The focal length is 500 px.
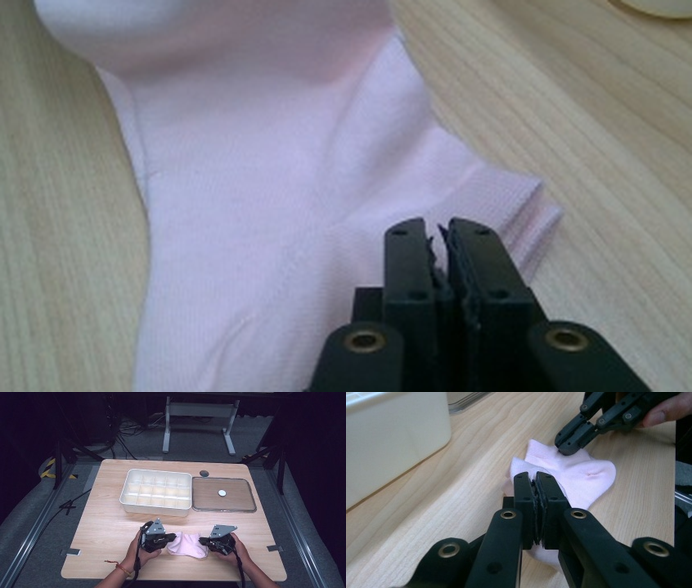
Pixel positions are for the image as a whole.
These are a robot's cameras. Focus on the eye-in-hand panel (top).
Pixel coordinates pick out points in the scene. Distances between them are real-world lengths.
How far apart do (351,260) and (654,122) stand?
0.342 ft

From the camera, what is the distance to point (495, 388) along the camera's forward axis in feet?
0.201

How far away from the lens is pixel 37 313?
0.406 ft

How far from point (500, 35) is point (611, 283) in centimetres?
9.0

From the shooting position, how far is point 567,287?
0.117 meters

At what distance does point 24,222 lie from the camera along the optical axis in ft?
0.452

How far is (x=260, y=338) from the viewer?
0.100m

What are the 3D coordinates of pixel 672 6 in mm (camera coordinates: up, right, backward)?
(62, 106, -154)

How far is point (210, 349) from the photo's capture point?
4.06 inches

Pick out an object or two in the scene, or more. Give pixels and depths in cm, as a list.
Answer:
- pink sock (289, 169): 12.5 cm

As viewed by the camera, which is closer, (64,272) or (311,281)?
(311,281)

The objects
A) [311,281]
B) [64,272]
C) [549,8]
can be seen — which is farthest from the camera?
[549,8]

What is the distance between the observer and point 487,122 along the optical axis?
5.73 inches

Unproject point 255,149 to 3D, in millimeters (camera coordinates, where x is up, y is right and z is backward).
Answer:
(12, -23, -132)

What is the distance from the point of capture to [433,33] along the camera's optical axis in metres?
0.167

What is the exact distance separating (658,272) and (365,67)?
9.2cm

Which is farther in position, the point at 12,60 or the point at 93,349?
the point at 12,60

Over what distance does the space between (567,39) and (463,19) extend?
0.036 meters
